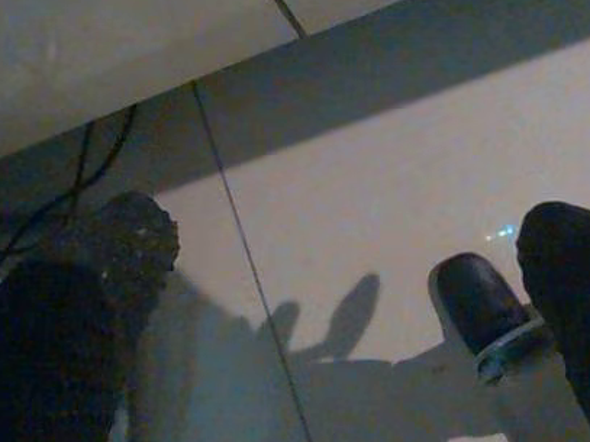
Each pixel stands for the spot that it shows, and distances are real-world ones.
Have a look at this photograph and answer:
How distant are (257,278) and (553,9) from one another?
16.37 inches

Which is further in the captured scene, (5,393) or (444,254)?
(444,254)

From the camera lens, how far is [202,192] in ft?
2.180

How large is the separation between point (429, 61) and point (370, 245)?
202 mm

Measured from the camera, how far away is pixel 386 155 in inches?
24.38

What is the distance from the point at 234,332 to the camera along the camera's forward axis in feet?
2.176

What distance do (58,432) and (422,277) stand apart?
1.874ft

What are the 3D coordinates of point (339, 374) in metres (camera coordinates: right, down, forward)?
(0.047, 0.163, 0.638)

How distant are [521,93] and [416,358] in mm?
291

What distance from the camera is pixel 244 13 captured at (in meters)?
0.442

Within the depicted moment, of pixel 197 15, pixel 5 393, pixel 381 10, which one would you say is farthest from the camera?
pixel 381 10

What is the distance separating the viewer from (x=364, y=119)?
62.0 cm

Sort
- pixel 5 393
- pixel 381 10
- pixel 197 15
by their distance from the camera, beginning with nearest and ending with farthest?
pixel 5 393
pixel 197 15
pixel 381 10

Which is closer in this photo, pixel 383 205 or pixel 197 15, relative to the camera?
pixel 197 15

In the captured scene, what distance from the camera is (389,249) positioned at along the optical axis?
62.4 cm

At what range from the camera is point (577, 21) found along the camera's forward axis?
1.871 feet

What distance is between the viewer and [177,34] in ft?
1.459

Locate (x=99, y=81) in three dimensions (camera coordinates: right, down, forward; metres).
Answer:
(-0.165, -0.117, 0.483)

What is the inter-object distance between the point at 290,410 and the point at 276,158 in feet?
0.900

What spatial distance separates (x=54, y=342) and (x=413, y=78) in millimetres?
579

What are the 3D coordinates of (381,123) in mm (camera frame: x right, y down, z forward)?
(91, -103, 617)

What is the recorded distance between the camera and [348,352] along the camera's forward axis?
637mm
